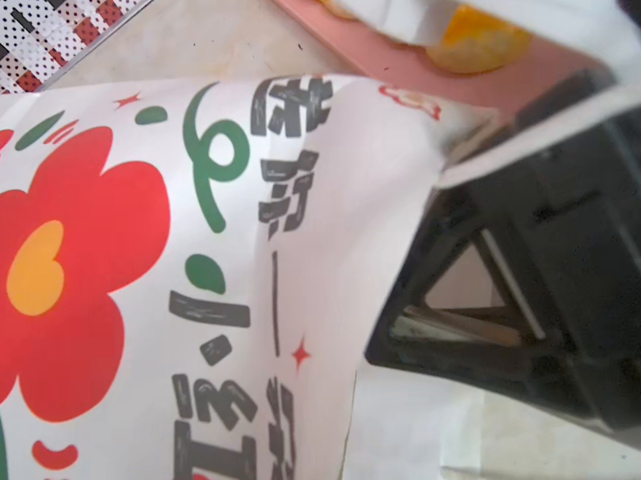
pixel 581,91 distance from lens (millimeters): 84
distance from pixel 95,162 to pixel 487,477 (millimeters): 202
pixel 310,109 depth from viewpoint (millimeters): 148
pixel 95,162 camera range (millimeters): 175
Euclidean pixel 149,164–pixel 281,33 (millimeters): 216
